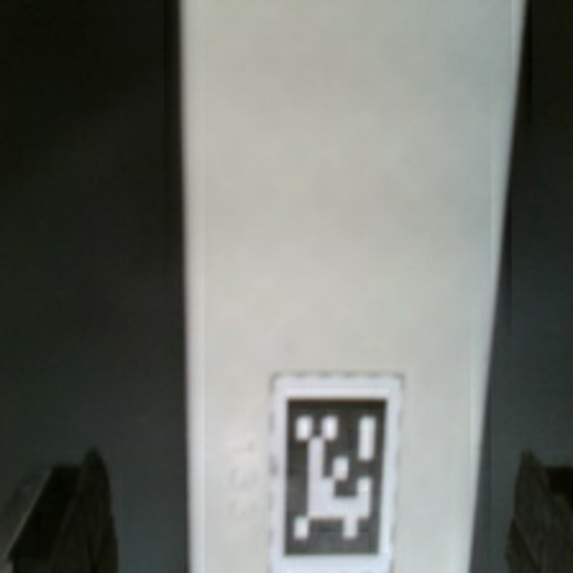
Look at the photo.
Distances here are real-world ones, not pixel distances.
dist point (31, 285) to point (113, 405)? 27 millimeters.
What's the 3D distance point (505, 466) to point (175, 280)? 98 millimeters.
Tell me the distance from the viewpoint to point (37, 54). 97 millimeters.
